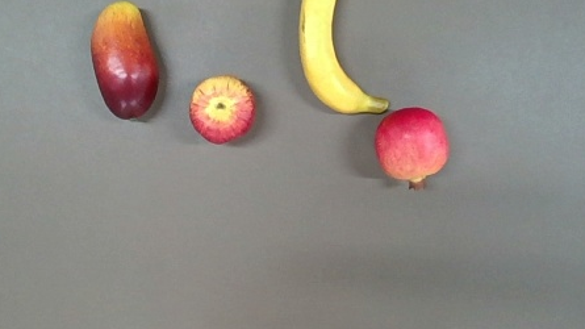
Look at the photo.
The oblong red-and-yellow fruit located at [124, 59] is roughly 6.6 cm across.
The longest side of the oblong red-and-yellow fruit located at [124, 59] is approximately 11.8 cm.
